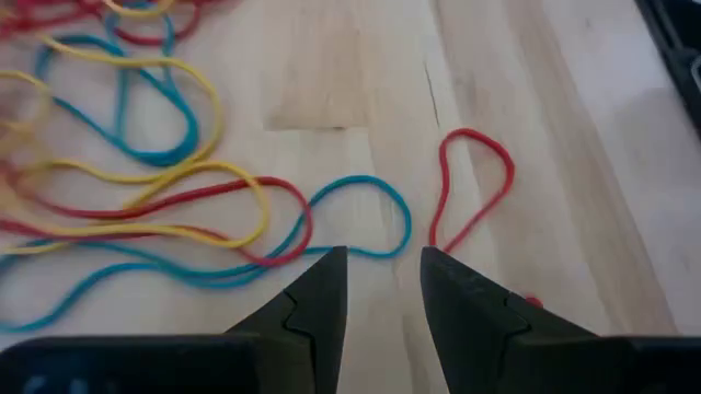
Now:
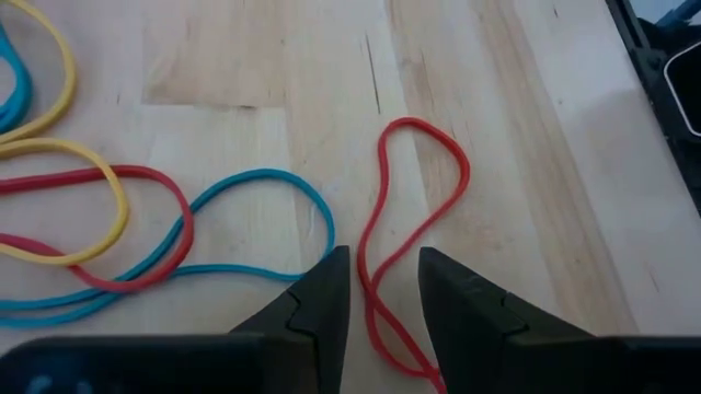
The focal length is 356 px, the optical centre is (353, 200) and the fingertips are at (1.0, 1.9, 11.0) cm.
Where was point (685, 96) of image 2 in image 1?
out of view
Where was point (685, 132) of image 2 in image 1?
out of view
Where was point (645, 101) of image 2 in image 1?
[677, 98]
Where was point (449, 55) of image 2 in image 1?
[494, 71]
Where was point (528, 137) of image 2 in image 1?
[563, 138]
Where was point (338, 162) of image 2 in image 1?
[410, 167]
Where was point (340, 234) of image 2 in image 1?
[415, 223]
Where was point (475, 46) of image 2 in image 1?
[516, 62]
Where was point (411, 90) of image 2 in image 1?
[463, 104]
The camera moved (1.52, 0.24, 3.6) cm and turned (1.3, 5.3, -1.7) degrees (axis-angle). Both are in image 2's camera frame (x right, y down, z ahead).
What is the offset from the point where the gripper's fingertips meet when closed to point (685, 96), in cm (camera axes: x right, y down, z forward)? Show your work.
Same point in image 1: out of view, so can't triangulate
Depth: about 16.5 cm
Right of the camera: about 15.6 cm
Down from the camera: about -4.9 cm
From the fingertips = (right, down, depth) - fingertips = (15.6, -4.9, 16.5) - (1.0, 1.9, 11.0) = (14.6, -6.8, 5.5) cm
Between the fingers? no
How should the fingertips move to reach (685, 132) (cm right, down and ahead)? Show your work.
Same point in image 1: out of view, so can't triangulate
Depth: about 16.7 cm
Right of the camera: about 15.8 cm
Down from the camera: about -3.2 cm
From the fingertips = (right, down, depth) - fingertips = (15.8, -3.2, 16.7) - (1.0, 1.9, 11.0) = (14.8, -5.1, 5.7) cm
Between the fingers? no
